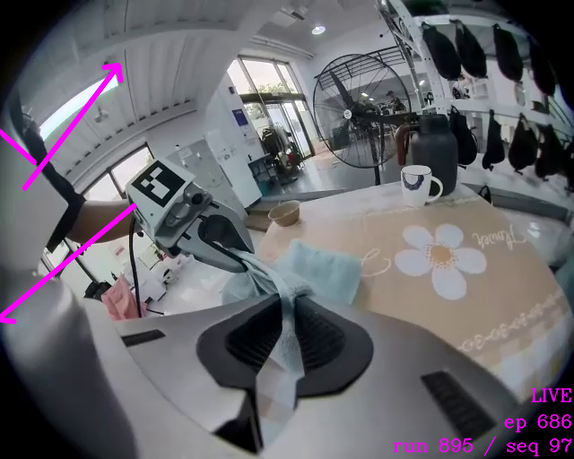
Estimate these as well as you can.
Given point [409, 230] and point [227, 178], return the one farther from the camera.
Point [227, 178].
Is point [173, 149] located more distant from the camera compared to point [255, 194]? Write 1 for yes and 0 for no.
0
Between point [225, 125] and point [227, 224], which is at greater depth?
Point [225, 125].
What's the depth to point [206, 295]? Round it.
Approximately 1.5m.
